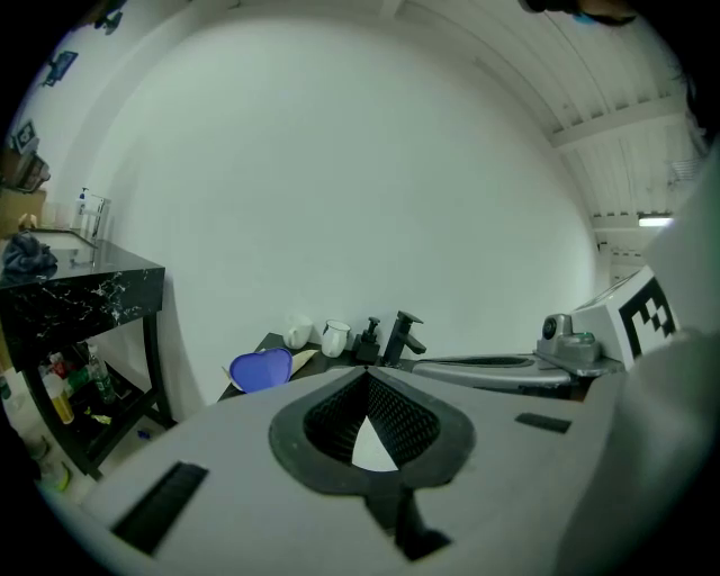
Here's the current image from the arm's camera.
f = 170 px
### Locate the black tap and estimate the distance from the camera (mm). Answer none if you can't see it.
(403, 336), 488 mm

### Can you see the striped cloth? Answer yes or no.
no

